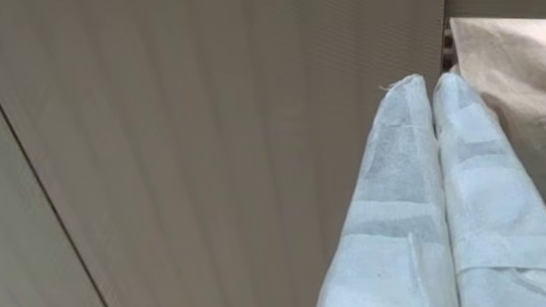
Which is at a greater distance from the camera, the point at 120,282 or the point at 303,222?

the point at 120,282

camera to the cabinet door at 183,166 distance pls

67.4 centimeters

Please tell me the depth of the point at 512,65 as seen from the camera.

76.8 centimeters

Which is the more faraway one, the point at 196,152 or the point at 131,294?

the point at 131,294

Guess how far the point at 27,3 is from the lens.

56.3 centimeters

I want to know how far the point at 196,152 is from the point at 303,222.

14.1 centimeters

